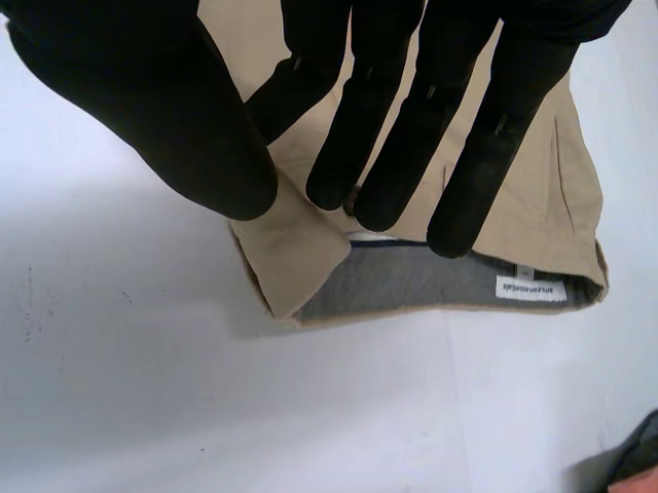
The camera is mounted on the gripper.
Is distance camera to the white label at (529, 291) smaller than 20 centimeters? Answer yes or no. no
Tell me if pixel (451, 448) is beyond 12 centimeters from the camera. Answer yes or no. yes
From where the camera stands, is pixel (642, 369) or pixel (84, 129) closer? pixel (84, 129)
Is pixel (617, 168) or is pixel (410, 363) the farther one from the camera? pixel (617, 168)
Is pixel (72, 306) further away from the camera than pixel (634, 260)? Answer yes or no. no
